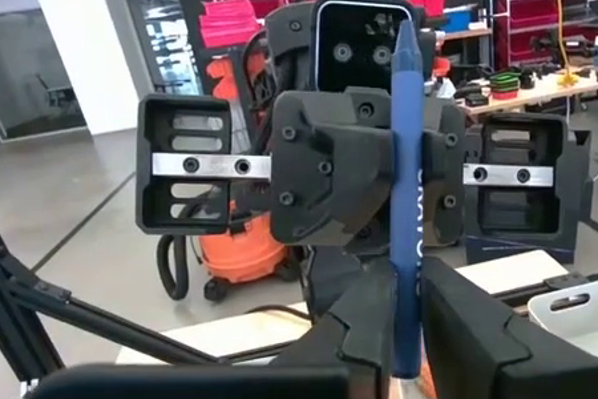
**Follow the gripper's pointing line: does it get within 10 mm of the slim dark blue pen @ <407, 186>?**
no

